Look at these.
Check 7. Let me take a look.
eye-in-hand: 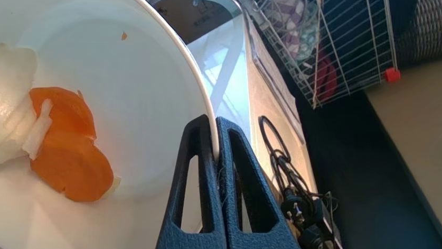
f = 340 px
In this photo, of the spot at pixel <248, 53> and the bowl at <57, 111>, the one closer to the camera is the bowl at <57, 111>.
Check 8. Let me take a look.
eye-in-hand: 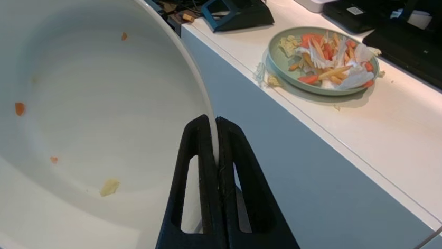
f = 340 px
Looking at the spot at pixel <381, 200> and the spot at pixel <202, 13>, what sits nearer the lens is the spot at pixel <381, 200>.
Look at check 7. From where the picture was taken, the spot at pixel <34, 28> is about 5.6 in away.
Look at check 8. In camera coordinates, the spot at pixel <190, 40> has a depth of 29.2 in.
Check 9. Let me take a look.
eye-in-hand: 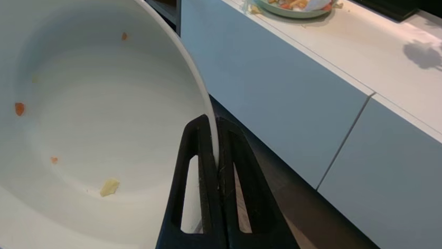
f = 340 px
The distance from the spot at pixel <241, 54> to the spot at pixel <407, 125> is 16.1 in.
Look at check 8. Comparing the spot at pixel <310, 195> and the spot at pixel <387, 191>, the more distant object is the spot at pixel <310, 195>.
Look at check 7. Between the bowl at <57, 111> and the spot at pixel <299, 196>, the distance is 17.3 in.
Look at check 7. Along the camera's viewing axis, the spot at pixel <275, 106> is 30.6 in out.
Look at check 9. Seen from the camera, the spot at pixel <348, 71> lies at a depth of 26.8 in.
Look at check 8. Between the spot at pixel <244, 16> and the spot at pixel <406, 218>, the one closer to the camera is the spot at pixel <406, 218>.
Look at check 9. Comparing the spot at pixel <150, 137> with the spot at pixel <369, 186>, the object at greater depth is the spot at pixel <369, 186>.
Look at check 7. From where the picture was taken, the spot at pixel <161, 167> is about 6.7 in away.
